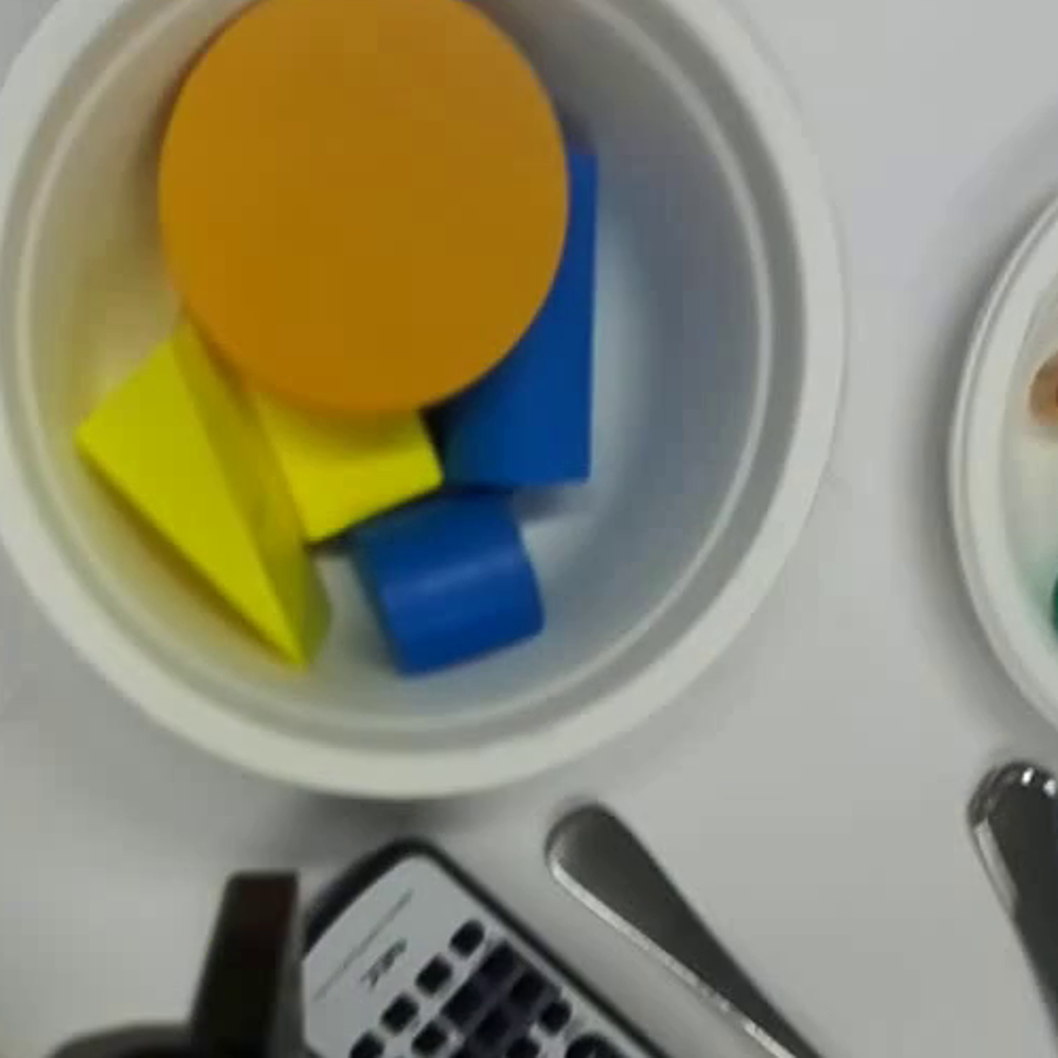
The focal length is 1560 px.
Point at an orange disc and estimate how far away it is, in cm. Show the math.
Position in the image: (359, 172)
Edges: (160, 199), (567, 199)
Size in pixels = 567 − 160 = 407 px
Physical size ≈ 7.0 cm
Depth = focal length × physical size ÷ size in pixels = 1560 × 7.0 ÷ 407 = 26.8 cm
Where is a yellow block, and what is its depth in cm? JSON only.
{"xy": [170, 437], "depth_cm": 26.9}
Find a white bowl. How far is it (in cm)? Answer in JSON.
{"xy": [660, 543], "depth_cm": 30.1}
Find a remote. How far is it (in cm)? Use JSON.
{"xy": [463, 1031], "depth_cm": 32.7}
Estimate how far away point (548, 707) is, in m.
0.283
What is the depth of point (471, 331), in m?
0.275
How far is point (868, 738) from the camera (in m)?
0.359
